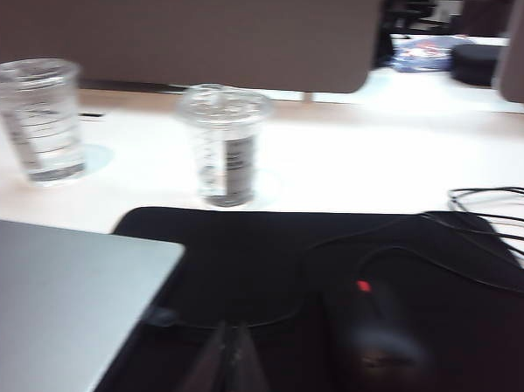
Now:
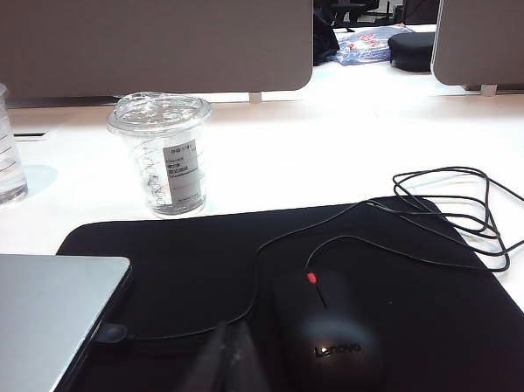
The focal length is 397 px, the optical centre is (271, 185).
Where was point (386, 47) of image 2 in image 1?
[445, 57]
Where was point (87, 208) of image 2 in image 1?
[141, 191]
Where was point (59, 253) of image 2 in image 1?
[114, 233]
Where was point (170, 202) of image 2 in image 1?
[223, 193]
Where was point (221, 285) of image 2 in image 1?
[269, 282]
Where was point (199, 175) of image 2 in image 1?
[253, 171]
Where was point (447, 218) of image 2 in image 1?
[503, 239]
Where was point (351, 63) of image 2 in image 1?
[407, 70]
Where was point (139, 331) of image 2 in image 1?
[188, 317]
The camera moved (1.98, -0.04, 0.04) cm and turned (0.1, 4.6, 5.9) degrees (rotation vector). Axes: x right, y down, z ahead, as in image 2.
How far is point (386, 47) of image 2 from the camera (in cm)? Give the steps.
In image 1: (445, 57)
Lens distortion: small
With the camera's turn undone = (445, 57) rotated by (-0.1, -4.6, -5.9) degrees = (395, 46)
Parallax in x = 395 - 386 = 9 px, too small to triangulate
Depth ≈ 87.4 cm
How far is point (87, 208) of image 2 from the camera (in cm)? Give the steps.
In image 1: (141, 191)
Lens distortion: small
With the camera's turn undone = (141, 191) rotated by (-0.1, -4.6, -5.9) degrees = (106, 207)
Parallax in x = 106 - 87 = 19 px
Pixels from centre = 106 - 271 = -165 px
Depth = (focal length · move right - pixels from centre · move ahead) / parallax = (397 · 1.98 - (-165) · 0.04) / 19 = (786.06 - (-6.6)) / 19 = 792.66 / 19 = 41.7 cm
